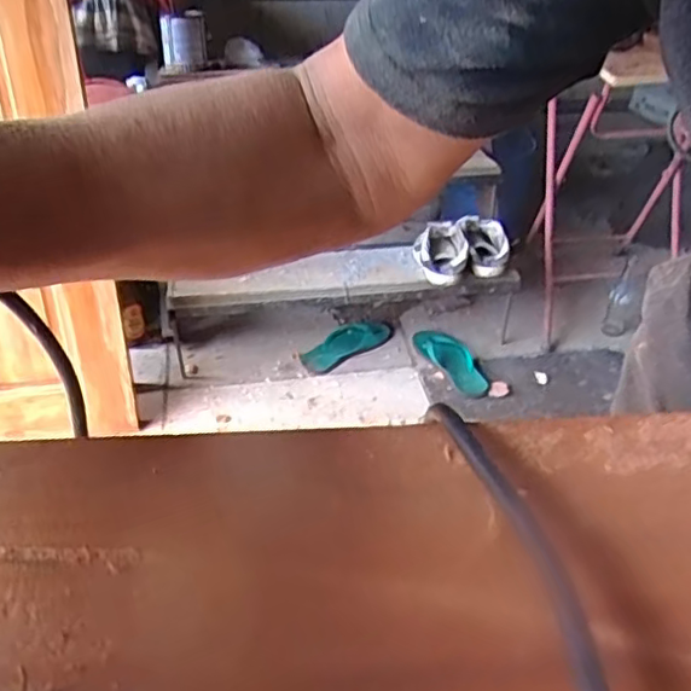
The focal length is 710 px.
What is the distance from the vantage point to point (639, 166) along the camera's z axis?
2.373 m

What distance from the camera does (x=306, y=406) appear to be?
1.629 m

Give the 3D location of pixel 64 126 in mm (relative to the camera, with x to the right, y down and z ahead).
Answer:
(-111, -86, 281)

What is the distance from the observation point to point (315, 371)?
5.689 ft

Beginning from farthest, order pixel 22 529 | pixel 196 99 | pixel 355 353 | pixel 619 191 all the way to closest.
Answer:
1. pixel 619 191
2. pixel 355 353
3. pixel 196 99
4. pixel 22 529

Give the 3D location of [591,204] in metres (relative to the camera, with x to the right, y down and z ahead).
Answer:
(0.813, -0.465, 2.353)

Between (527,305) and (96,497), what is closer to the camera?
(96,497)

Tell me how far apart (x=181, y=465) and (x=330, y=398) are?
139.9 centimetres

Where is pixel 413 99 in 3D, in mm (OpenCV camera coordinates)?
(30, -110, 318)

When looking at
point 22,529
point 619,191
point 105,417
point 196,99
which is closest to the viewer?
point 22,529

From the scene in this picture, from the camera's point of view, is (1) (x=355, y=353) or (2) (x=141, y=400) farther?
(1) (x=355, y=353)

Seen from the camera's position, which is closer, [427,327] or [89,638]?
[89,638]

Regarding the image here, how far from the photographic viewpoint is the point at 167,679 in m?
0.198

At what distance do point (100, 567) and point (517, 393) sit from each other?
154.1 cm

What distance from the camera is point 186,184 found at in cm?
31.3

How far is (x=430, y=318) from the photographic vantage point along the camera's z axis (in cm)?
190.0

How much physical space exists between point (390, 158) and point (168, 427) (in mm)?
1310

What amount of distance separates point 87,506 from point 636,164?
8.082 ft

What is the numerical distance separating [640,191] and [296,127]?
7.624 feet

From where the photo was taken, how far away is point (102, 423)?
152.7 cm

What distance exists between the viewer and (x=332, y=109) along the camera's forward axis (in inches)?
13.42

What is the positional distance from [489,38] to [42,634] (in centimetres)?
26.9

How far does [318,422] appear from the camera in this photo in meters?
1.607
